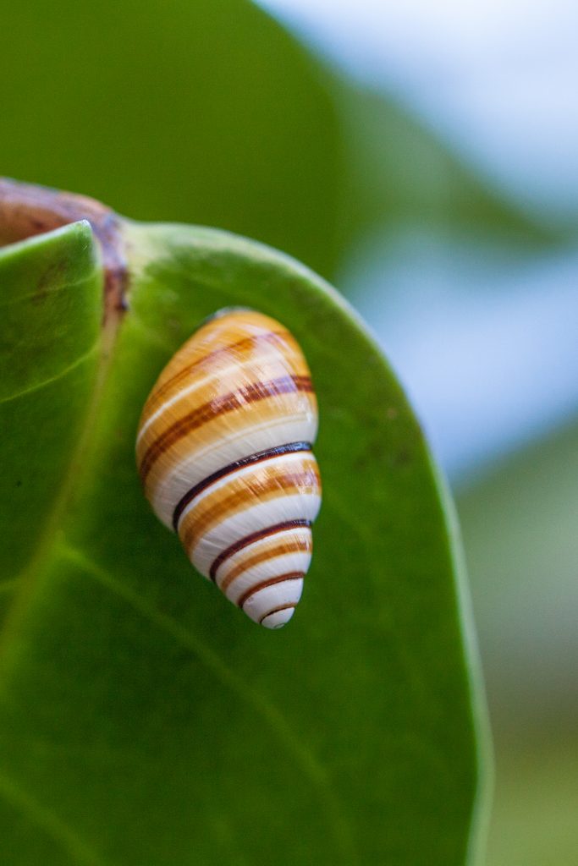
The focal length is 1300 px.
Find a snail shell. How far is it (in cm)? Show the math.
Position in the image: (238, 460)
Edges: (222, 312), (255, 621)
Size in the image = √((255 - 222)² + (621 - 312)²) = 311 px
Actual size ≈ 2.2 cm
Distance = focal length × actual size / size in the image = 1300 × 2.2 / 311 = 9.2 cm
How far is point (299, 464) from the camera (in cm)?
9.2
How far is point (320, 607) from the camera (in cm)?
9.4
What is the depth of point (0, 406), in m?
0.080
